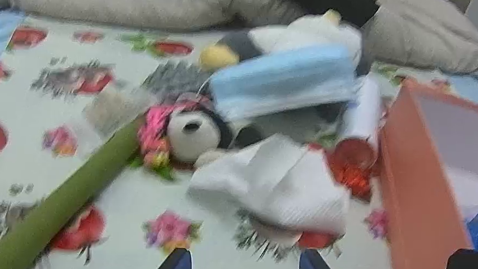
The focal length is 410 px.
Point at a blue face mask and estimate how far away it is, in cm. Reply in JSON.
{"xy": [296, 78], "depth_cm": 48.8}
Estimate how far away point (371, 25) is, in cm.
80.2
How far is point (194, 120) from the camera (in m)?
0.443
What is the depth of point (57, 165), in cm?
42.1
